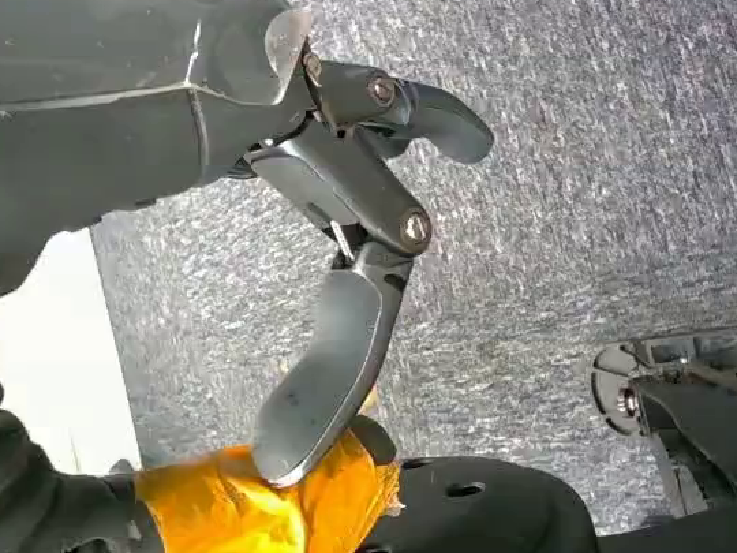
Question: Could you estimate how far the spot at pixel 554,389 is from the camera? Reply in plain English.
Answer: The picture puts the spot at pixel 554,389 at a depth of 651 mm.

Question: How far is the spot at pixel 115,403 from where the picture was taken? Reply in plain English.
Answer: The picture puts the spot at pixel 115,403 at a depth of 1245 mm.

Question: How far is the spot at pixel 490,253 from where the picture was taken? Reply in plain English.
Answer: Judging by eye, the spot at pixel 490,253 is 683 mm from the camera.

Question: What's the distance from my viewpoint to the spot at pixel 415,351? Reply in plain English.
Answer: The distance from the camera to the spot at pixel 415,351 is 773 mm.

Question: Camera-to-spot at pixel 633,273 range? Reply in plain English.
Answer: Measured from the camera, the spot at pixel 633,273 is 579 mm away.

